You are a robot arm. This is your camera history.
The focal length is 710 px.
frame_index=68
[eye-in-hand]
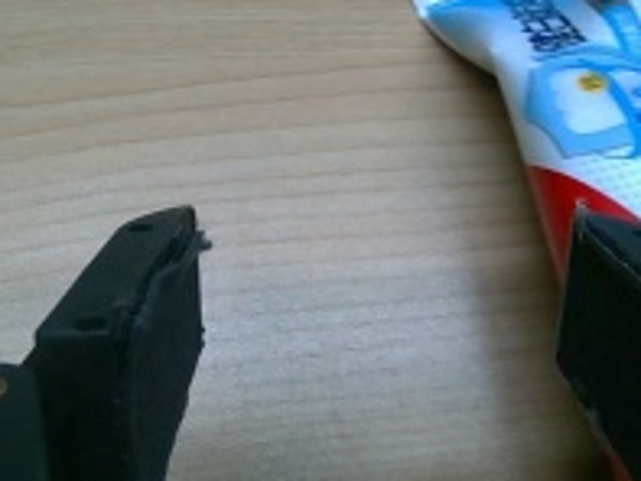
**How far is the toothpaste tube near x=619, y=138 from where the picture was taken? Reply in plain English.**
Depth: 12.7 centimetres.

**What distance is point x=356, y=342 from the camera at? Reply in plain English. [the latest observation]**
Its depth is about 13.8 centimetres.

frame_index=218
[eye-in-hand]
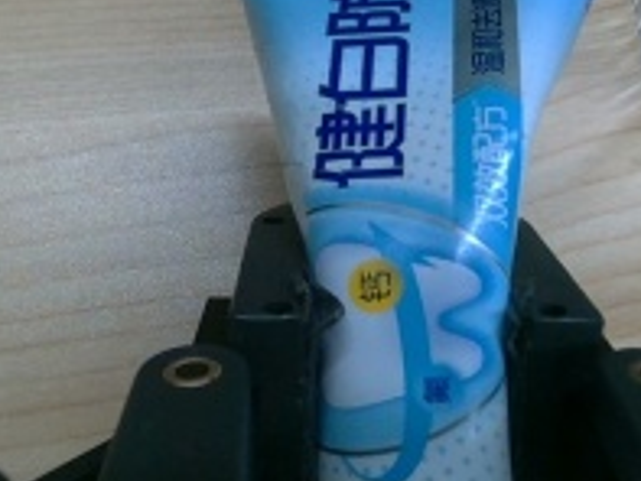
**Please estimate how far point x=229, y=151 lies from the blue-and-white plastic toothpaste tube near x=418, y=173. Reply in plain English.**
Just about 6.9 centimetres.

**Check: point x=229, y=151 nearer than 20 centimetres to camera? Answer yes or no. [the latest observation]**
Yes.

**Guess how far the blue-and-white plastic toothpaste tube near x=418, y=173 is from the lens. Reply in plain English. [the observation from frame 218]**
I'd estimate 8.0 centimetres.

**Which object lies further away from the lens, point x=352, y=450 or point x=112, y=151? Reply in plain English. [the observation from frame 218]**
Looks like point x=112, y=151.

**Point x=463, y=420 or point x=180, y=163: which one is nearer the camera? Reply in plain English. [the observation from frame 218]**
Looks like point x=463, y=420.

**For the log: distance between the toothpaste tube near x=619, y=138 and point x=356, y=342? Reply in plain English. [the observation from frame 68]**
Around 6.2 centimetres.

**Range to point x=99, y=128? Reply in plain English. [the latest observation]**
About 14.0 centimetres.

